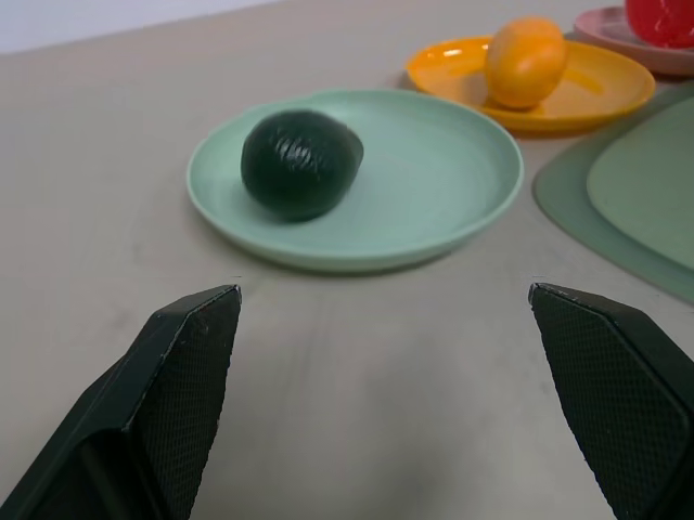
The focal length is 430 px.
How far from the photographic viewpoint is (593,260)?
0.672ft

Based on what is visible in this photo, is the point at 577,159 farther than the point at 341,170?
Yes

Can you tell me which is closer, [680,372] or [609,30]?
[680,372]

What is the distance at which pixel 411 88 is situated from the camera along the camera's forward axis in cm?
37.1

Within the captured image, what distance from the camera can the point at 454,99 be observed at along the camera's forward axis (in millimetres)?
343

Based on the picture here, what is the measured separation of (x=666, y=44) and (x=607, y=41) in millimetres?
52

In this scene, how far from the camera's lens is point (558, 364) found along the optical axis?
9.1 cm

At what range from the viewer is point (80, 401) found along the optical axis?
61 millimetres

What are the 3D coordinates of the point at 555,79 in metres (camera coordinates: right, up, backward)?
(0.151, 0.135, -0.305)

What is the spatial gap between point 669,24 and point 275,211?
40.6cm

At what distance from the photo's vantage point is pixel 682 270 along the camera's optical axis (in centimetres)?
19.4

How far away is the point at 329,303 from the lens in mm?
190

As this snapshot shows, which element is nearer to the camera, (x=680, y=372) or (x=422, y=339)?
(x=680, y=372)

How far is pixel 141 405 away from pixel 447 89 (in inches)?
14.30

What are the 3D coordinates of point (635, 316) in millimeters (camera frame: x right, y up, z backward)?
(51, -9, -74)

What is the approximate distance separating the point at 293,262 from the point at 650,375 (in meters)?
0.153

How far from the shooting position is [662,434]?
61 millimetres

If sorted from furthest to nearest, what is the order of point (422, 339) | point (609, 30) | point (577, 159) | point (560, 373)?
1. point (609, 30)
2. point (577, 159)
3. point (422, 339)
4. point (560, 373)

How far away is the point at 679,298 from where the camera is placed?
0.184 m

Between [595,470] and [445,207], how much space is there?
17.2 cm

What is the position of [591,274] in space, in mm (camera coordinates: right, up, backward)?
(114, -5, -198)

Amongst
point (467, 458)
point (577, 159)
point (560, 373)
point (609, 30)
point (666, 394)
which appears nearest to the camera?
point (666, 394)

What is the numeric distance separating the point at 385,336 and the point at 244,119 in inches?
7.39
